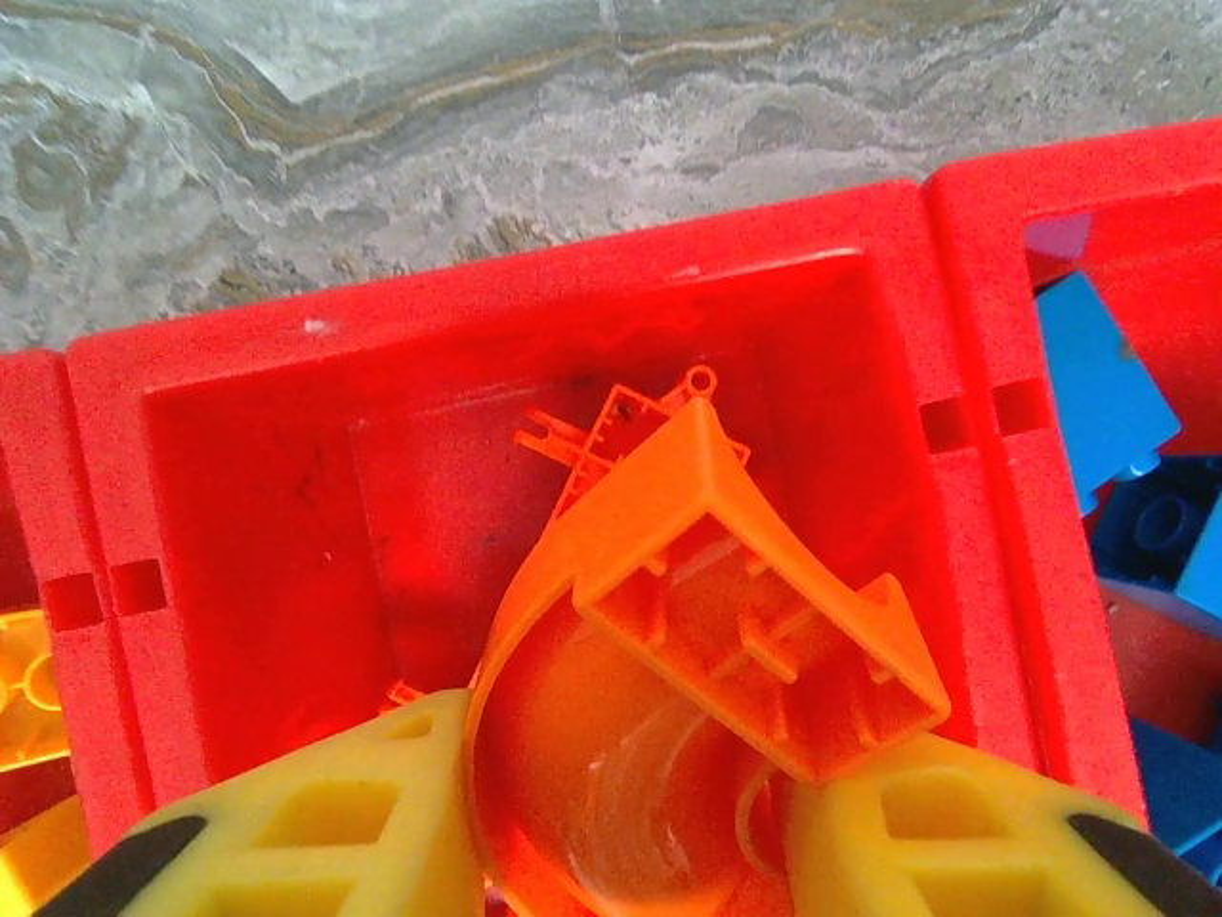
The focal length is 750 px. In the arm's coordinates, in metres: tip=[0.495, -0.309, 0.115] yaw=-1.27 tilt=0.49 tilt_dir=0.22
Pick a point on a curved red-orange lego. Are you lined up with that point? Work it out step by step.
Curved red-orange lego: pixel (726, 612)
Going straight down, the gripper lands at: (630, 741)
Gap right in the image: about 0.008 m
Gap up in the image: about 0.019 m
Image right, in the arm's axes = (cos(yaw), sin(yaw)) = (cos(-1.27), sin(-1.27)) = (0.296, -0.955)
Image up, in the arm's axes = (-sin(yaw), cos(yaw)) = (0.955, 0.296)
Move = gap right * image right + gap up * image up = 0.008 * (0.296, -0.955) + 0.019 * (0.955, 0.296) = (0.021, -0.002) m
New position = tip + move = (0.495, -0.309) + (0.021, -0.002) = (0.516, -0.311) m
Length of the move = sqrt(0.021^2 + (-0.002)^2) = 0.021 m
Lined up (within 0.02 m)? 0.021 >= 0.02, so no
